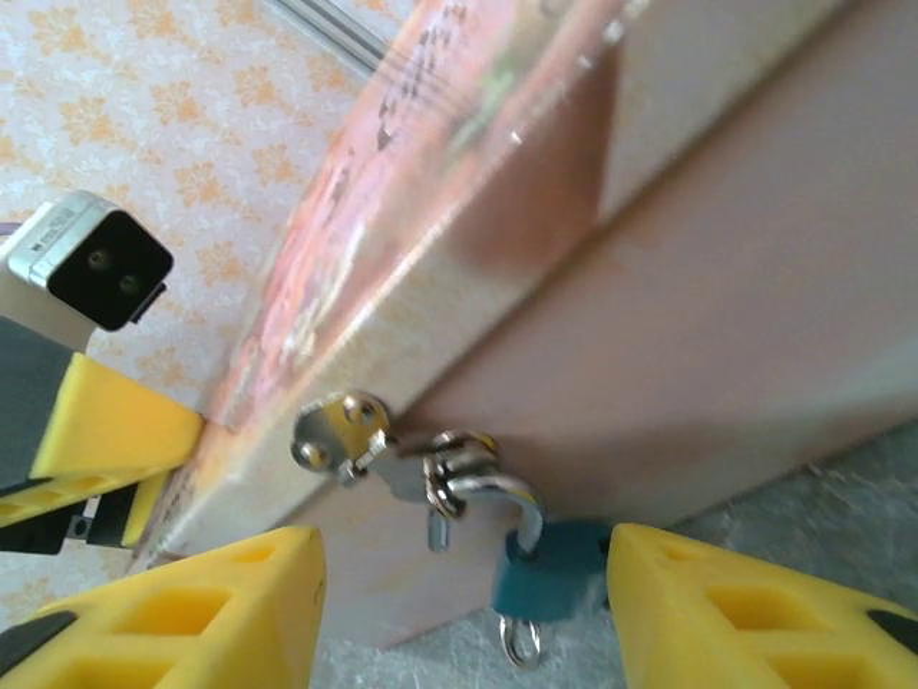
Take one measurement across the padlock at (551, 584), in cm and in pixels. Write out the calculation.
Physical span ~ 2.0 cm
Endpoints: (551, 523), (551, 622)
Span in the image = 622 - 523 = 99 px
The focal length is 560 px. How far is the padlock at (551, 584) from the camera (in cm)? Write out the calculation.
Depth = focal length * physical span / span in the image = 560 * 2.0 / 99 = 11.3 cm
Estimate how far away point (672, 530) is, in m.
0.121
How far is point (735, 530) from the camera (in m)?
0.110
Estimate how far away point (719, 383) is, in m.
0.086
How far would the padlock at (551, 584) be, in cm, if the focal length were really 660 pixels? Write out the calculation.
Depth = focal length * physical span / span in the image = 660 * 2.0 / 99 = 13.3 cm
